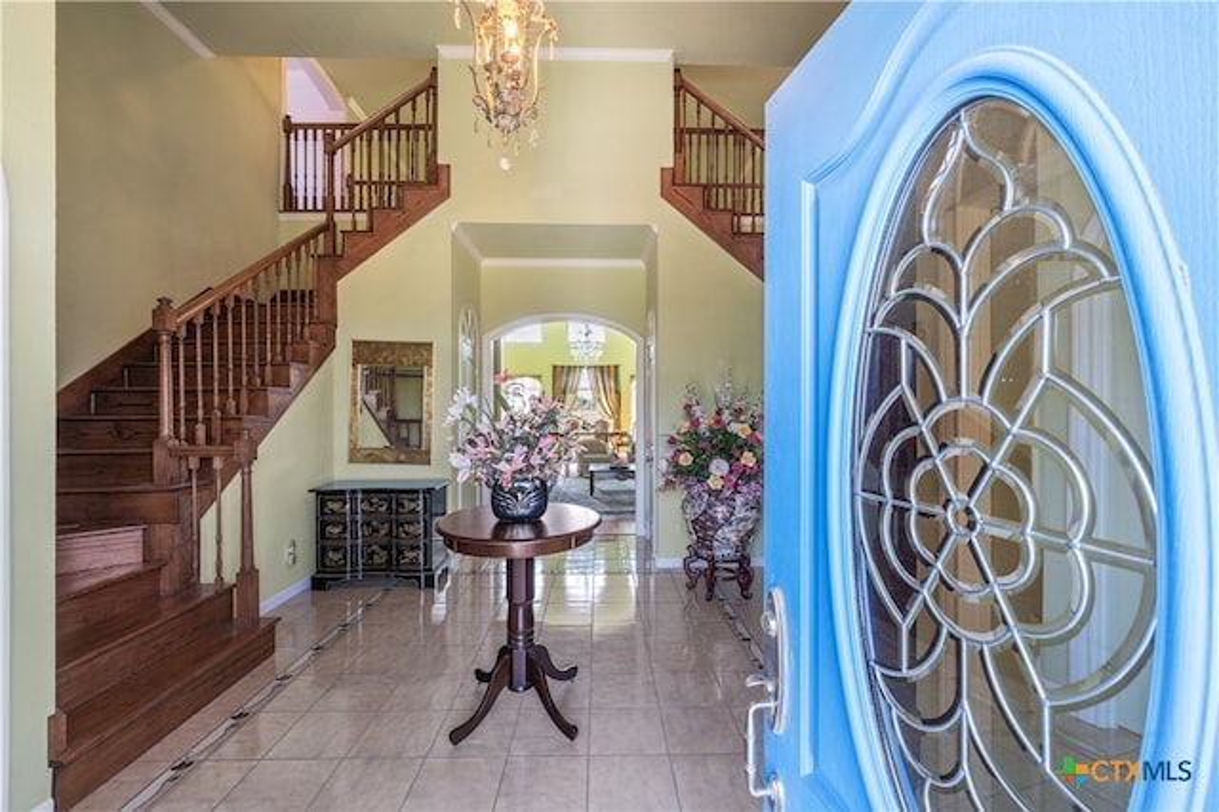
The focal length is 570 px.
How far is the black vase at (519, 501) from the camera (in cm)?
259.0
